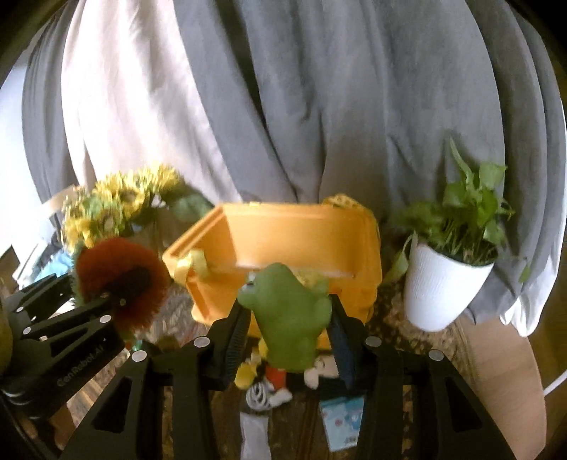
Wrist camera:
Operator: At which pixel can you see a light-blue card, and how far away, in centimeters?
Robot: (342, 421), 18.3 centimeters
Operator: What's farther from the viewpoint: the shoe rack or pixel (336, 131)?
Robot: This image doesn't seem to have a shoe rack in it.
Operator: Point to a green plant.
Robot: (450, 269)
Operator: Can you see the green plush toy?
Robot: yes
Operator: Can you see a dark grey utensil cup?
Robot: no
